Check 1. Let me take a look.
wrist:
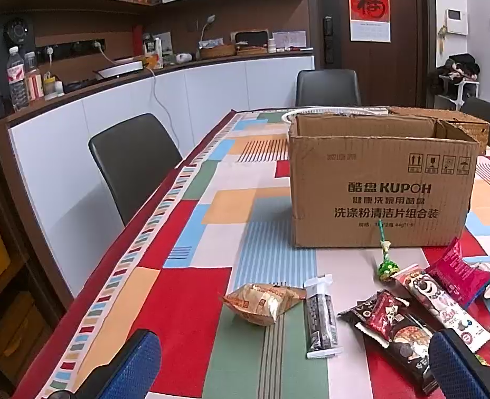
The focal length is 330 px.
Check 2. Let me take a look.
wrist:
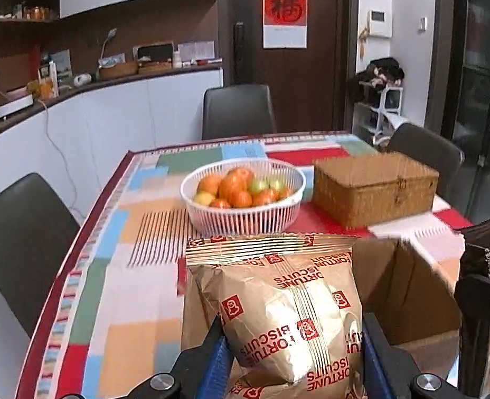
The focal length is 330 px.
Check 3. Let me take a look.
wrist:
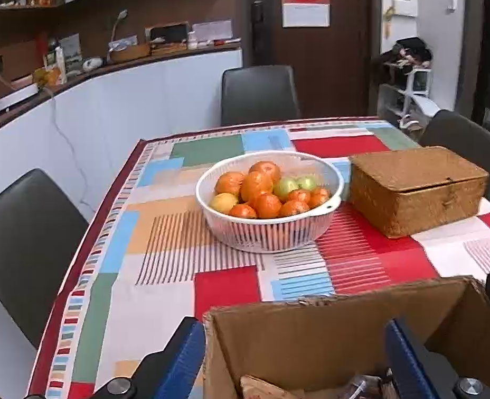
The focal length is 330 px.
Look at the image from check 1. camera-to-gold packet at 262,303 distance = 288 millimetres
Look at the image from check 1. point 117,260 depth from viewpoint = 450 millimetres
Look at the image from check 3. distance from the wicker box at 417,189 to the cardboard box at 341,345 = 325 millimetres
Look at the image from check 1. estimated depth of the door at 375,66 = 2346 millimetres
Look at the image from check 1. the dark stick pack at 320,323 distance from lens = 280 millimetres
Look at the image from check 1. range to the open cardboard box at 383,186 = 353 millimetres
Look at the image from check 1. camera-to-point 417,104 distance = 2390 millimetres
